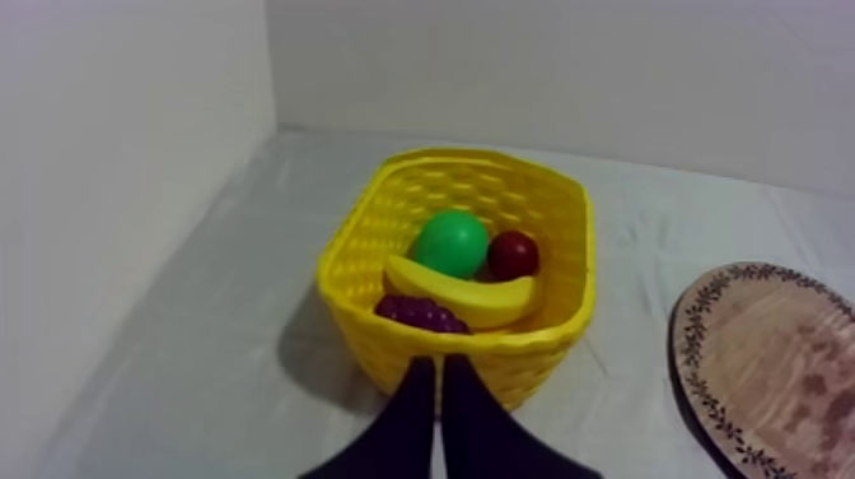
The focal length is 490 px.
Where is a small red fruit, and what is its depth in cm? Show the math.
Pixel: (512, 254)
Edge pixels: (488, 260), (537, 248)
Apparent size = √((537 - 488)² + (260 - 248)²) = 50 px
Actual size ≈ 4.8 cm
Distance = focal length · actual size / apparent size = 490 · 4.8 / 50 = 47.0 cm
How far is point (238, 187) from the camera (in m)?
0.629
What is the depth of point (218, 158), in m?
0.593
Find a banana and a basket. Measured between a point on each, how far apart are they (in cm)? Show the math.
Banana: pixel (487, 305), depth ≈ 41.1 cm
Basket: pixel (521, 196), depth ≈ 46.6 cm
Gap across the image ≈ 10.4 cm
Depth gap = 46.6 - 41.1 = 5.5 cm
Distance = √(gap across the image² + depth gap²) = √(10.4² + 5.5²) = 11.8 cm
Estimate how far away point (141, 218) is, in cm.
45.8
